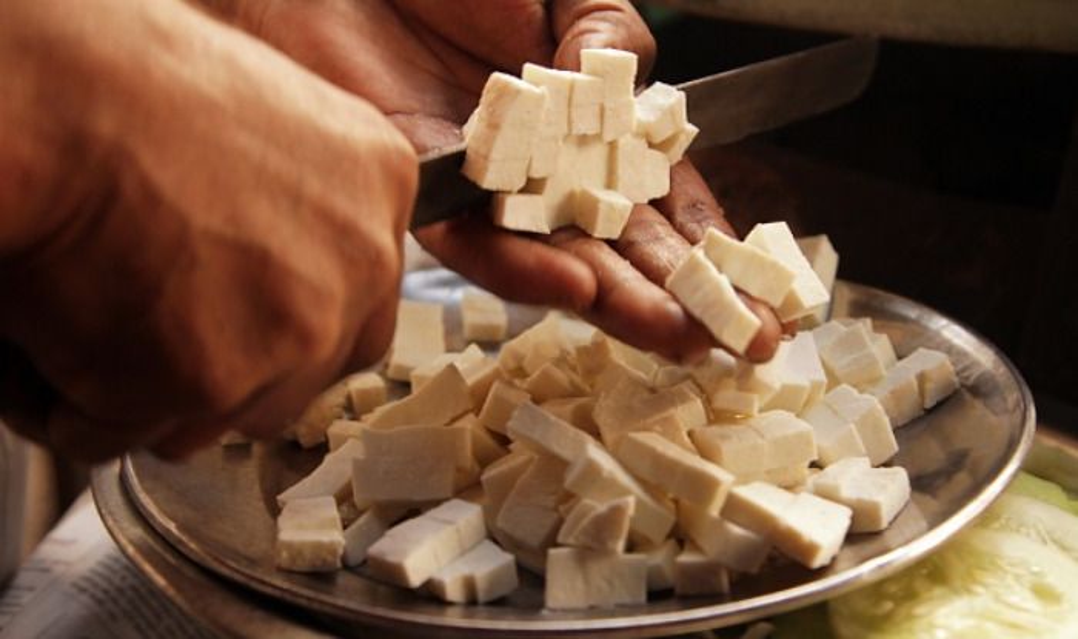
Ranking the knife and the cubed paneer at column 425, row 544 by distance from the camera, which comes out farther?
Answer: knife
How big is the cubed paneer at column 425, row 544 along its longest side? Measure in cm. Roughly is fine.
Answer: 4
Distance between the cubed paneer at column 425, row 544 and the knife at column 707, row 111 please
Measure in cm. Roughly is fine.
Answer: 18
